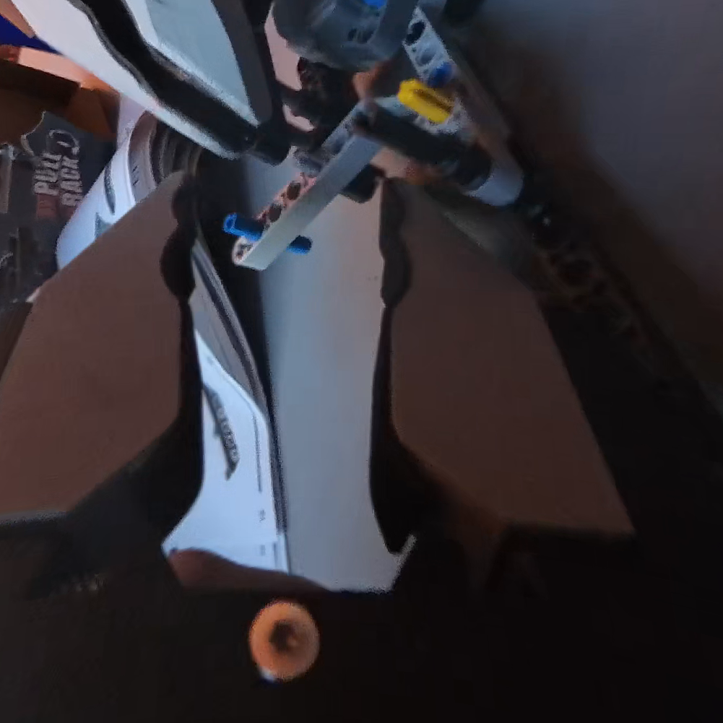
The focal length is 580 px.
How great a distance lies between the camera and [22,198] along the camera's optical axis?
271mm

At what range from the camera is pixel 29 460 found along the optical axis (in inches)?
2.71

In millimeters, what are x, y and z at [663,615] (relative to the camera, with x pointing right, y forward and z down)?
(28, 66, 22)

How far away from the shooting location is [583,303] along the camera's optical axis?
4.53 inches

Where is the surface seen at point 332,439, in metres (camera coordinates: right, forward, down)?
(-0.009, 0.170, 0.019)

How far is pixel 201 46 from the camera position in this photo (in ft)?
0.326

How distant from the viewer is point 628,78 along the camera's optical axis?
109 millimetres

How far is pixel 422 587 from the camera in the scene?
0.211ft

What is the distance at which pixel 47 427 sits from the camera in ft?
0.236

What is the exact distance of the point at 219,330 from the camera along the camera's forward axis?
18.7cm

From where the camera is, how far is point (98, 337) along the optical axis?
83mm

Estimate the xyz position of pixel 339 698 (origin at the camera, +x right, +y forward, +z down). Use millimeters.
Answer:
(-2, 54, 26)
